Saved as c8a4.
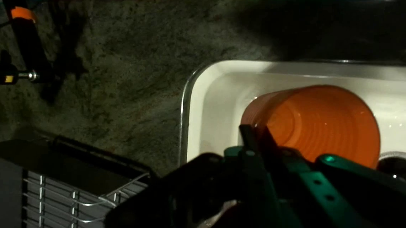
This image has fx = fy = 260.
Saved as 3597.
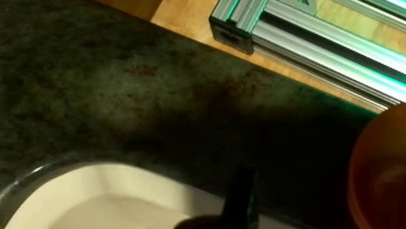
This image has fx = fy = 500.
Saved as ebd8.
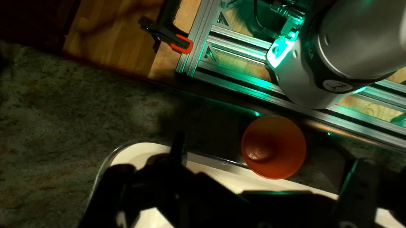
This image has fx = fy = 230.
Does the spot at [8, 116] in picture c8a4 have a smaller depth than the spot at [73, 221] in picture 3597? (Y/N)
N
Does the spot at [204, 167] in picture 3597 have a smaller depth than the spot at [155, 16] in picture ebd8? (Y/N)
Y
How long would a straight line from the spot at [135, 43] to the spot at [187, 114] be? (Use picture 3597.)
6.0cm
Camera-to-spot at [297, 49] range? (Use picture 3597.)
39.1cm
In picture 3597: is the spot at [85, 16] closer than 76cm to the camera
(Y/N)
Y
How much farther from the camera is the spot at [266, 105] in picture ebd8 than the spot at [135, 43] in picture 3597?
9.2cm
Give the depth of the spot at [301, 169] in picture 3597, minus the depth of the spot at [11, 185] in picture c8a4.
-18.4cm
